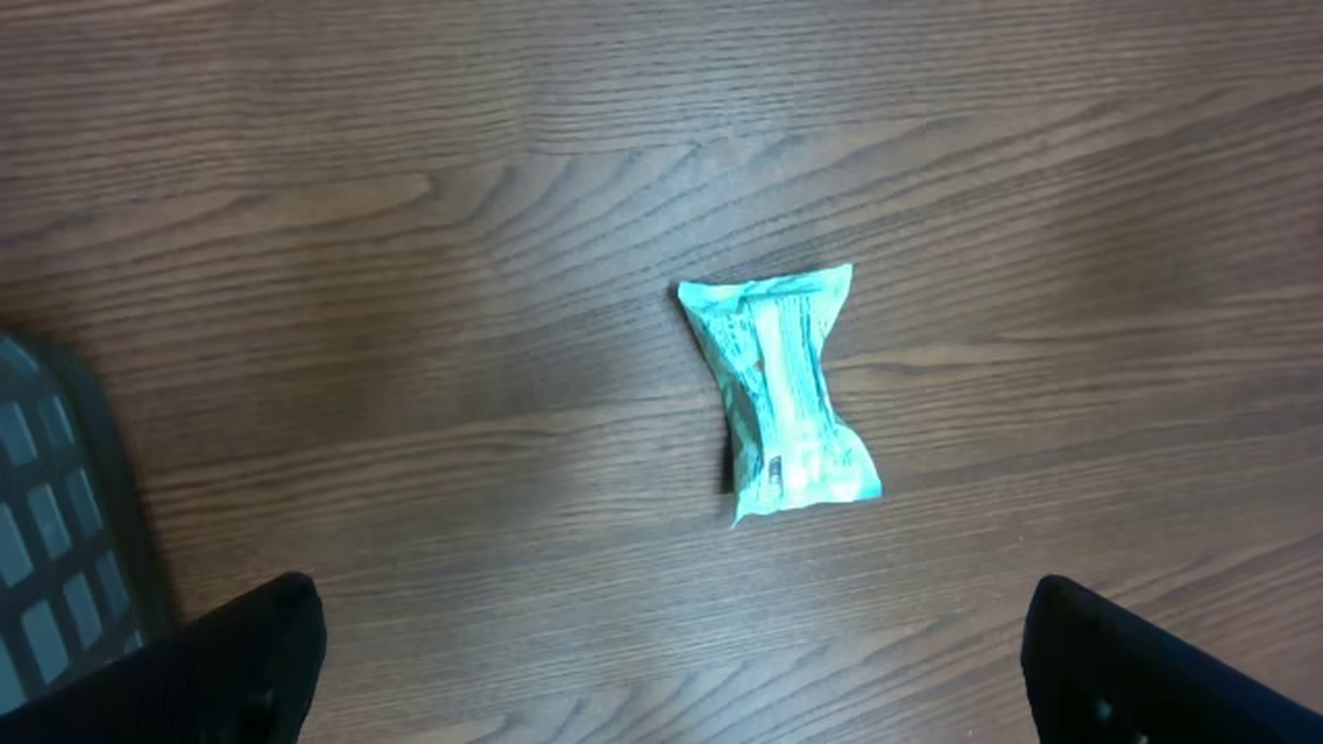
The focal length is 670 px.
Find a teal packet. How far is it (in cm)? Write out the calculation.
Location: (759, 321)
Edges: (764, 282), (796, 507)
Apparent span = √((796 - 764)² + (507 - 282)²) = 227 px
True span ≈ 11.7 cm
Depth = focal length × true span / apparent span = 670 × 11.7 / 227 = 34.5 cm
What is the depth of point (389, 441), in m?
0.34
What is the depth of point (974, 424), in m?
0.38
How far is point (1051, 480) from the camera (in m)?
0.40
